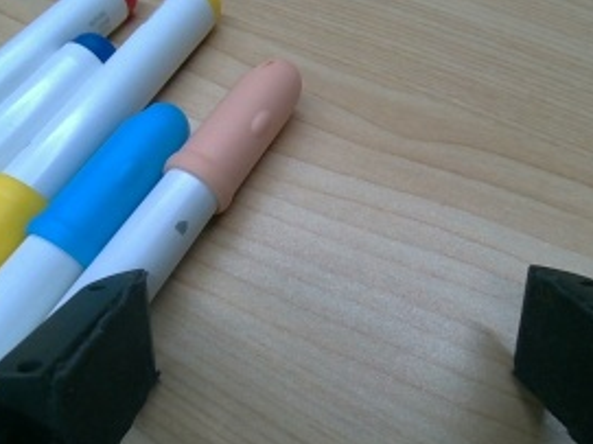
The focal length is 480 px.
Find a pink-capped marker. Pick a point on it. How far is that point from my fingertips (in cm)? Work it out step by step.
Where the fingertips would meet: pixel (332, 288), depth ≈ 11.2 cm
Pink-capped marker: pixel (248, 119), depth ≈ 11.7 cm
Ahead = object depth − fingertip depth = 11.7 − 11.2 = 0.5 cm
Right of the fingertips ≈ -2.0 cm
Down from the fingertips ≈ -4.1 cm
Total distance = √(ahead² + right² + down²) = √(0.5² + (-2.0)² + (-4.1)²) = 4.6 cm
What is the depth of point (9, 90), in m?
0.117
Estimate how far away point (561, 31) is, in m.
0.155
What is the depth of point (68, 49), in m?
0.121
